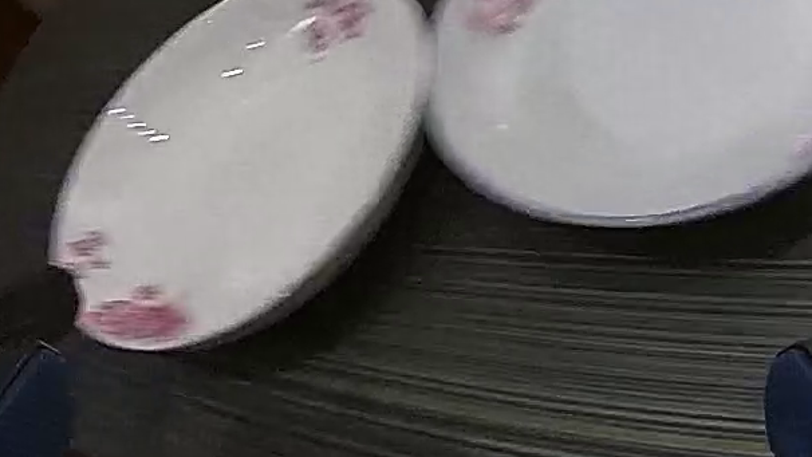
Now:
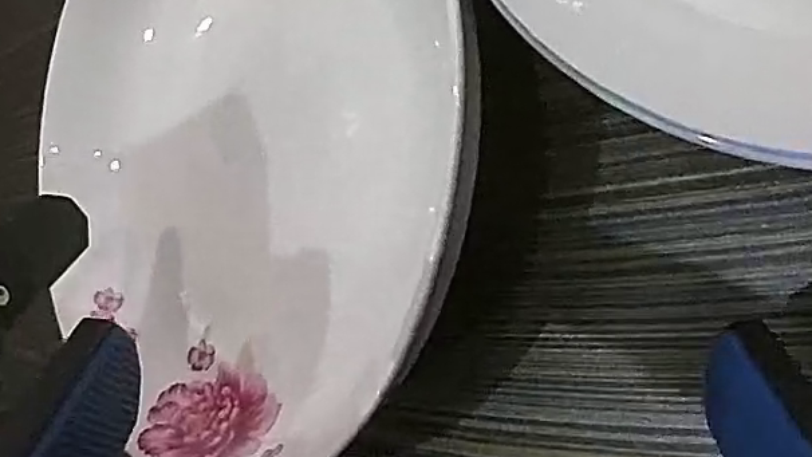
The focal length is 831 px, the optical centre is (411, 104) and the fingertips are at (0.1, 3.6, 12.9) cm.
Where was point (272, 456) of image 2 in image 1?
[178, 340]
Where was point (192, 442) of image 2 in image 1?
[126, 327]
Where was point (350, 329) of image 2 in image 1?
[265, 288]
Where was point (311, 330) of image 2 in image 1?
[236, 288]
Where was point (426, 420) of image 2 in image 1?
[288, 358]
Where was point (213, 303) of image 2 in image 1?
[173, 259]
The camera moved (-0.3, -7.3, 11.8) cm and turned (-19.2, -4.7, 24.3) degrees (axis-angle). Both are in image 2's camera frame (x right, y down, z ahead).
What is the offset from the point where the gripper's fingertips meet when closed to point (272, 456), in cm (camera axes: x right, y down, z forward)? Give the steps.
In image 1: (178, 340)
Lens distortion: significant, but it mostly cancels in the depth
Without the rotation = (178, 340) rotated by (19.2, 4.7, -24.3) degrees = (312, 117)
Disparity in y = 117 - 456 = -339 px
Pixels from centre = 117 - 104 = 13 px
Depth = (focal length * move down - pixels from centre * move ahead) / disparity = (831 * (-7.3) - 13 * 11.8) / (-339) = (-6066.3 - 153.4) / (-339) = -6219.7 / (-339) = 18.3 cm
Right of the camera: about -3.3 cm
Down from the camera: about 8.4 cm
Offset = (right, down, depth) - fingertips = (-3.3, 8.4, 18.3) - (0.1, 3.6, 12.9) = (-3.4, 4.8, 5.4) cm
Between the fingers? no
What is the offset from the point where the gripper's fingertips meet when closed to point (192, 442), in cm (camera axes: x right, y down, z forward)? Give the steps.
In image 1: (126, 327)
Lens distortion: significant, but it mostly cancels in the depth
Without the rotation = (126, 327) rotated by (19.2, 4.7, -24.3) degrees = (263, 126)
Disparity in y = 126 - 442 = -316 px
Pixels from centre = 126 - 104 = 22 px
Depth = (focal length * move down - pixels from centre * move ahead) / disparity = (831 * (-7.3) - 22 * 11.8) / (-316) = (-6066.3 - 259.6) / (-316) = -6325.9 / (-316) = 20.0 cm
Right of the camera: about -5.8 cm
Down from the camera: about 8.9 cm
Offset = (right, down, depth) - fingertips = (-5.8, 8.9, 20.0) - (0.1, 3.6, 12.9) = (-5.9, 5.3, 7.1) cm
Between the fingers? no
